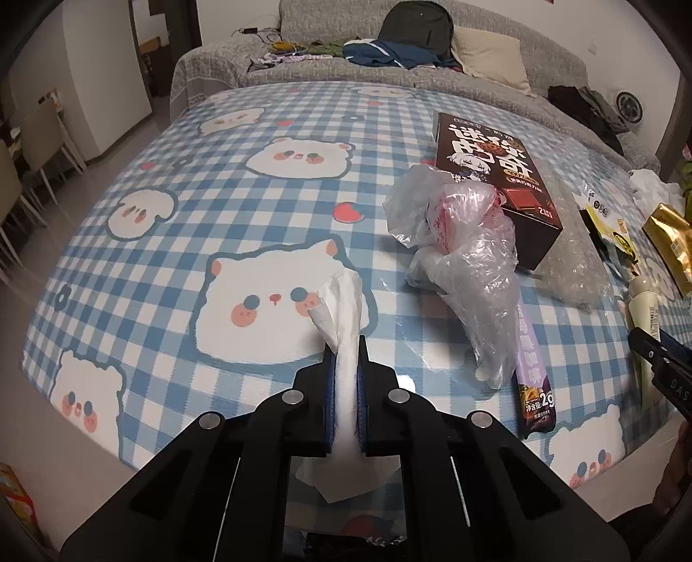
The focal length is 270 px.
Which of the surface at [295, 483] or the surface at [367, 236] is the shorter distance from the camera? The surface at [295, 483]
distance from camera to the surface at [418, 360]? 129 mm
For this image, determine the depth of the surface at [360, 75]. 704 mm
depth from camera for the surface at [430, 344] 134 mm
